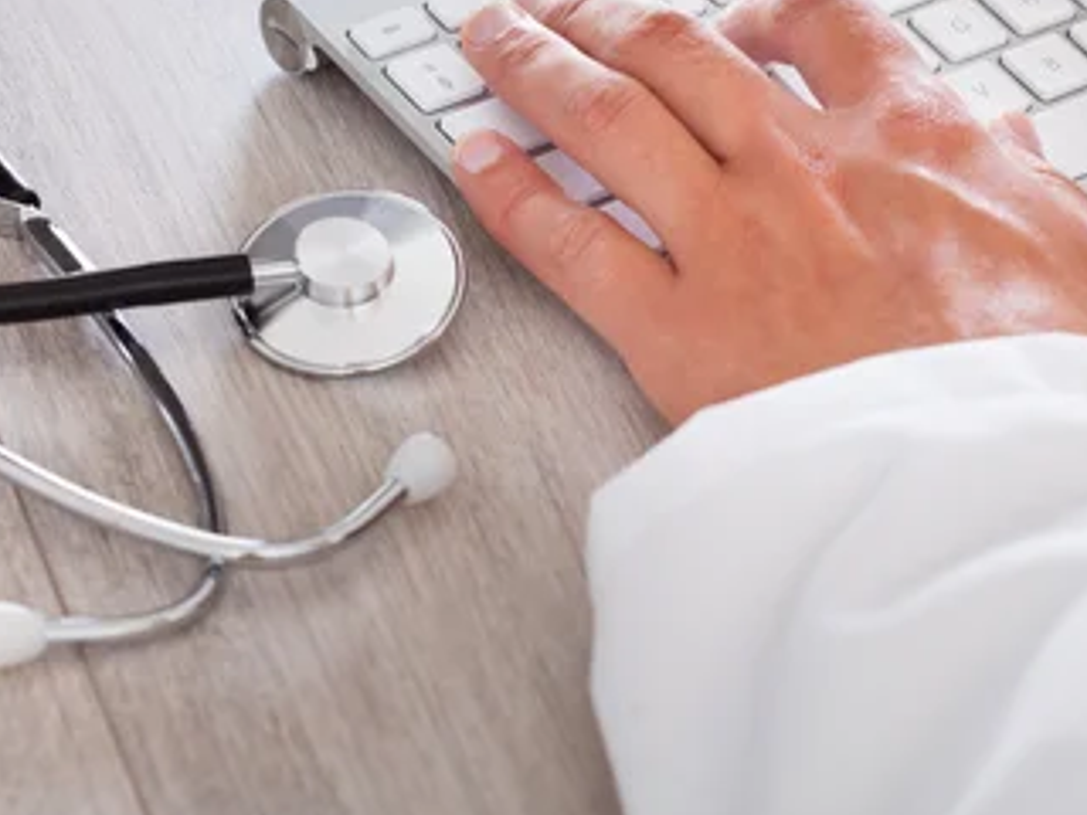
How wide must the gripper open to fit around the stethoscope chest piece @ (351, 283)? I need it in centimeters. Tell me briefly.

Approximately 4.9 cm.

